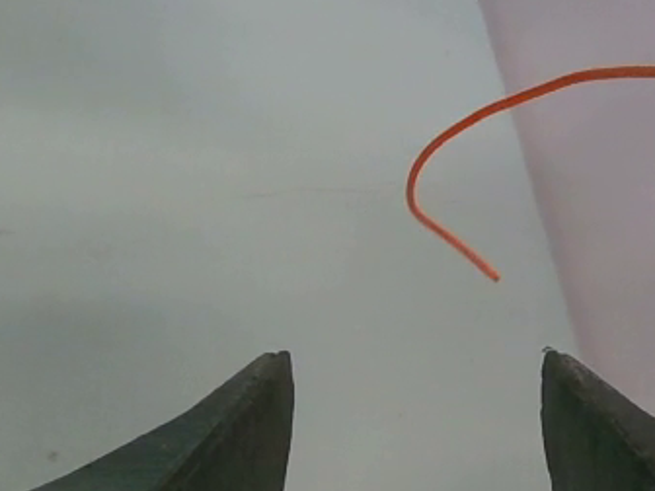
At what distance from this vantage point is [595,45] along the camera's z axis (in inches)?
25.71

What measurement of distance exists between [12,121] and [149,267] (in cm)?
9.5

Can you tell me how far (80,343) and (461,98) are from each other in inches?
16.18

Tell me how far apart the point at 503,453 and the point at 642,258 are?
207 mm

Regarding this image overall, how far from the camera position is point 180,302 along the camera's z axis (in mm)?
415

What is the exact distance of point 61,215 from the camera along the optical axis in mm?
392

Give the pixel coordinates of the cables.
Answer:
(568, 80)

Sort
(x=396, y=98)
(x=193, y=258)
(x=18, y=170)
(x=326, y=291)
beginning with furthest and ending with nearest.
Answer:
(x=396, y=98) → (x=326, y=291) → (x=193, y=258) → (x=18, y=170)

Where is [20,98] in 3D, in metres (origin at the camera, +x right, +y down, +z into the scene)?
(-0.150, -0.072, 0.400)

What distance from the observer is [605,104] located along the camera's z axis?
0.642 meters

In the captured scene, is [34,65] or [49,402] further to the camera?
[34,65]

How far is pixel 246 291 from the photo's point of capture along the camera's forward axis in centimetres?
44.6

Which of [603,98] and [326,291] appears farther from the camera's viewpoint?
[603,98]

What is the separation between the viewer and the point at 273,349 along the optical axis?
1.456 ft

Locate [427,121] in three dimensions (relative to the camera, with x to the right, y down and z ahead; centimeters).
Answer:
(8.3, -10.0, 62.0)

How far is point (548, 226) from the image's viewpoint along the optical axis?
26.71 inches

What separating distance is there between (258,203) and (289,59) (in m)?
0.121

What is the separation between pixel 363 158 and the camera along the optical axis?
0.553 meters
